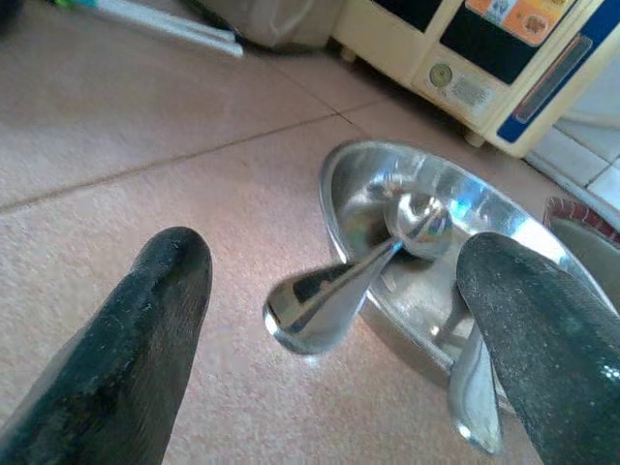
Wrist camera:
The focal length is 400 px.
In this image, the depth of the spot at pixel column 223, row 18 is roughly 12.1 inches.
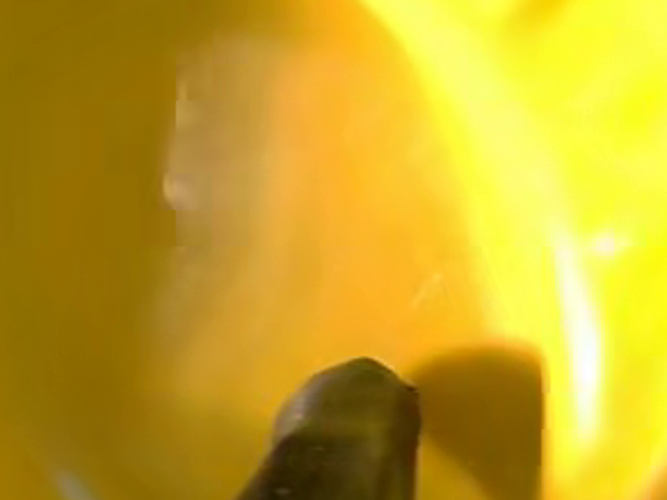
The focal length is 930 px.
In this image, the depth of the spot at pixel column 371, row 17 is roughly 4.0 inches.
